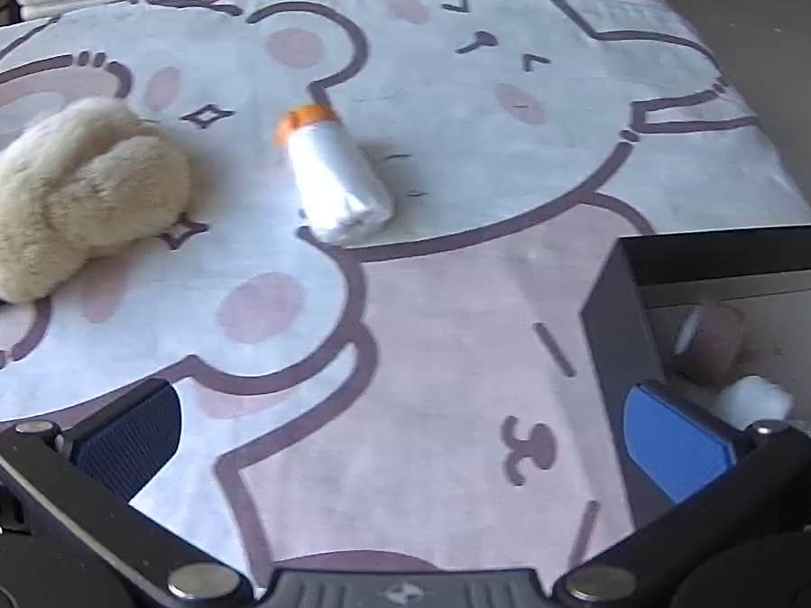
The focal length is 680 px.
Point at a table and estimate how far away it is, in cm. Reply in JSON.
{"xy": [450, 293], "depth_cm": 36.8}
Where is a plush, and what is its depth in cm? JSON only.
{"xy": [76, 198], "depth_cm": 32.6}
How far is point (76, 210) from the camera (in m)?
0.326
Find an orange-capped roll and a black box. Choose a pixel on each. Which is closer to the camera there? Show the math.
Orange-capped roll: at (335, 173), depth ≈ 37.1 cm
Black box: at (748, 244), depth ≈ 33.0 cm
Comparison: 33.0 < 37.1
Answer: black box
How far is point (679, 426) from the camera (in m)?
0.110
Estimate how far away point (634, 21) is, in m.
0.550
